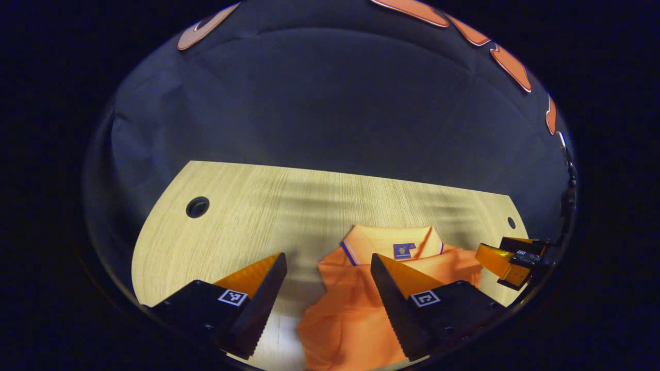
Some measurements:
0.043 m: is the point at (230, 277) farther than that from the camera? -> yes
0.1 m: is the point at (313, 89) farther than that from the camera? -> yes
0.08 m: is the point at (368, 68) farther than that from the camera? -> yes
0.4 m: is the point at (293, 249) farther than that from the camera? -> no
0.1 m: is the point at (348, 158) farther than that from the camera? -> yes
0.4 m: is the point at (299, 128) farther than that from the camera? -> no
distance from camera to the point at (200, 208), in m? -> 0.249 m
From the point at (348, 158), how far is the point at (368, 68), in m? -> 0.186 m
